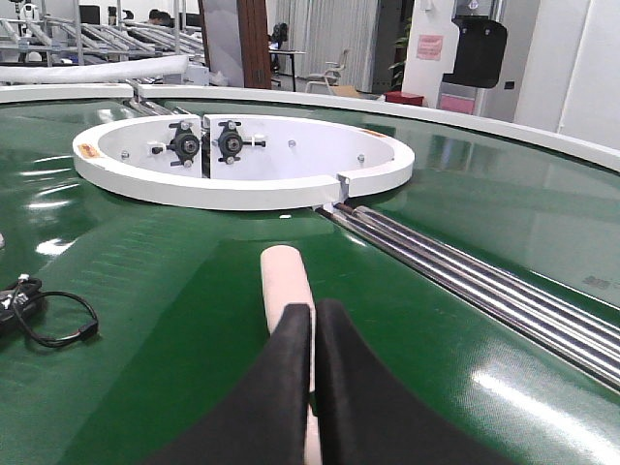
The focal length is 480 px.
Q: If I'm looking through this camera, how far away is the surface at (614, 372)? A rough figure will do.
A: 0.41 metres
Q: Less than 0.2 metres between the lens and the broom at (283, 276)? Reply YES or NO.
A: NO
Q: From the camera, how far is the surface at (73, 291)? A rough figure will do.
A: 0.46 metres
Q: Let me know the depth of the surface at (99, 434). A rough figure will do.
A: 0.31 metres
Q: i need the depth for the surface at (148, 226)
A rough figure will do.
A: 0.61 metres
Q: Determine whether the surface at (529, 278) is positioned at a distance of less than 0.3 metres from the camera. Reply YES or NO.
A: NO
